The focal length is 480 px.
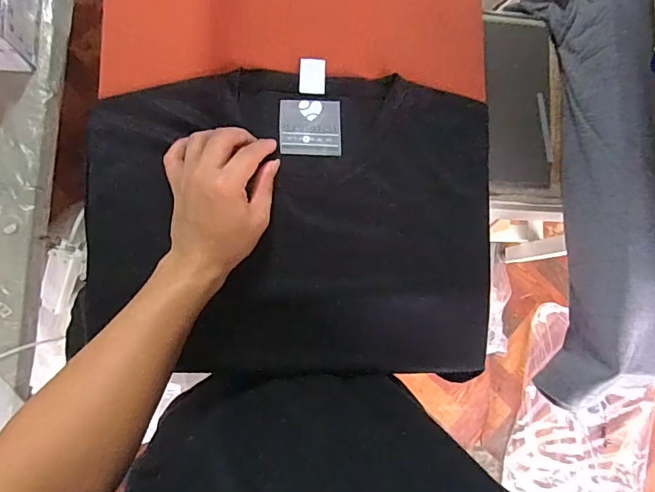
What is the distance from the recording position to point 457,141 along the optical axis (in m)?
0.52

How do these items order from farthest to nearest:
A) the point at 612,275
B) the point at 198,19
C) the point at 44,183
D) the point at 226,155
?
the point at 44,183, the point at 612,275, the point at 198,19, the point at 226,155

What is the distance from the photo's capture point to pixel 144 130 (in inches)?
18.95

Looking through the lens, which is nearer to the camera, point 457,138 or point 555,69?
point 457,138

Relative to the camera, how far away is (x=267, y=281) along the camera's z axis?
1.613ft

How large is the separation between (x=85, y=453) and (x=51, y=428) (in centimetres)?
2.8

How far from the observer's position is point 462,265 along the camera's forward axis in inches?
20.27

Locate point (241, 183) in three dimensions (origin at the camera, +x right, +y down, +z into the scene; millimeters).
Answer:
(-76, -55, 422)

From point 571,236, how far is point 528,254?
72.7 centimetres

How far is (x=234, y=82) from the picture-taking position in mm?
496

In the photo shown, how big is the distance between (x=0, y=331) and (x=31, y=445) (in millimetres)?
339

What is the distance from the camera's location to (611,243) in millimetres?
550

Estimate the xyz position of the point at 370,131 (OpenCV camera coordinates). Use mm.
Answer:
(45, -122, 508)

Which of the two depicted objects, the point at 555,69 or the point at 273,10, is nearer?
the point at 273,10

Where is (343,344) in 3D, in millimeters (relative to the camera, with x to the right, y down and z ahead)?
(18, 106, 513)

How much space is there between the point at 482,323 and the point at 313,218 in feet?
0.69

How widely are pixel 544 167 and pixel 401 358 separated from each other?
0.33 meters

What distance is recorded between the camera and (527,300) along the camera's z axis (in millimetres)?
1535

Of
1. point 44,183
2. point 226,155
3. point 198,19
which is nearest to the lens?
point 226,155

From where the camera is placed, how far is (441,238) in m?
0.52

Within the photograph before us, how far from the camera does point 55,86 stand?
631 millimetres

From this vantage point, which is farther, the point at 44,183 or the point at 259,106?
the point at 44,183

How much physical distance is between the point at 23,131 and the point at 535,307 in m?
1.43
